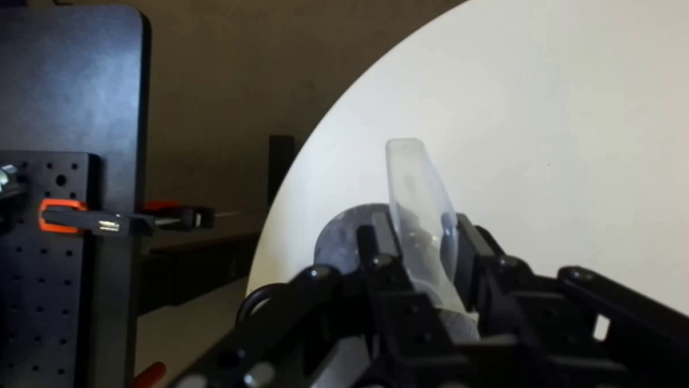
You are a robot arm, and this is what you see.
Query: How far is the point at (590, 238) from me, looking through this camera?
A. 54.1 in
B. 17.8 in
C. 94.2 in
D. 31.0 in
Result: B
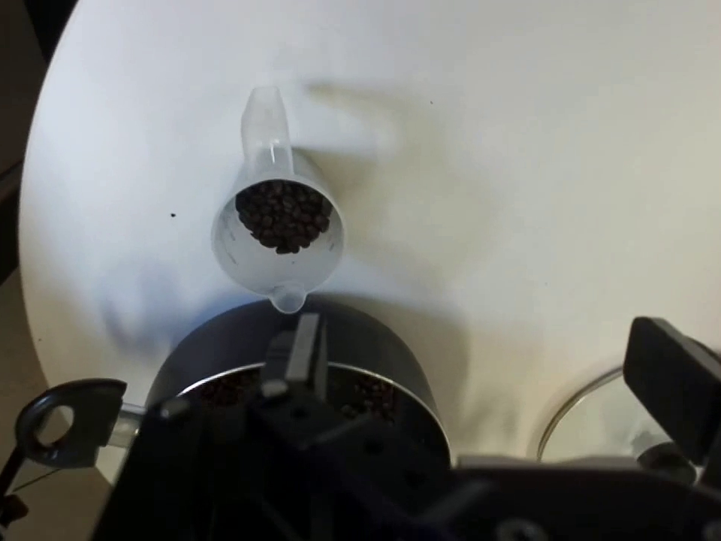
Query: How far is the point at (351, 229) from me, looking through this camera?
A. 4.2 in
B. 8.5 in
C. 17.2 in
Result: C
